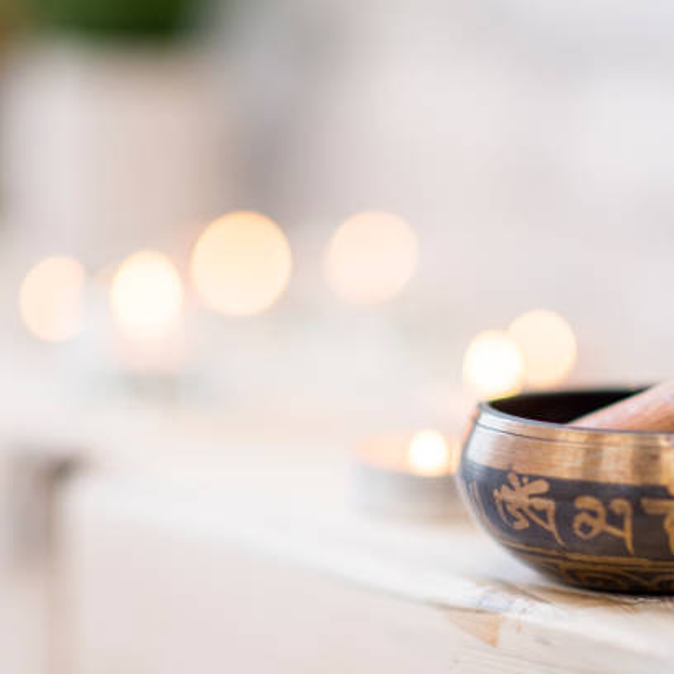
nearer item, the bowl rim vs the tealight candle at pixel (x=407, y=474): The bowl rim
the brass singing bowl at pixel (x=641, y=496) observed depth: 0.50 m
distance the brass singing bowl at pixel (x=641, y=496) to the tealight candle at pixel (x=407, y=474): 0.13 m
